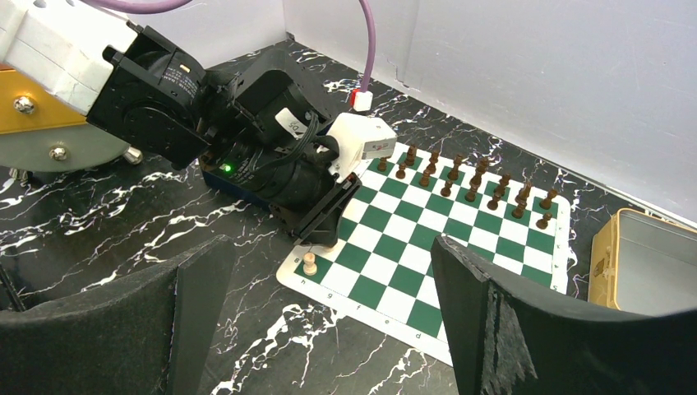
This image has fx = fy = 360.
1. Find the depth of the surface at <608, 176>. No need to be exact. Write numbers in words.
Fifty-nine centimetres
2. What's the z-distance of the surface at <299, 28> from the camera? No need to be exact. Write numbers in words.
Ninety-two centimetres
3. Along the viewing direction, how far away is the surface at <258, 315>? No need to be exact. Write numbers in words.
Forty-one centimetres
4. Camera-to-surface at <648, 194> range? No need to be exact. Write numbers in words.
Fifty-seven centimetres
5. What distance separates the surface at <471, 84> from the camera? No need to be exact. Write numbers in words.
Sixty-eight centimetres
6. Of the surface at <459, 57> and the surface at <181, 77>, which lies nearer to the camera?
The surface at <181, 77>
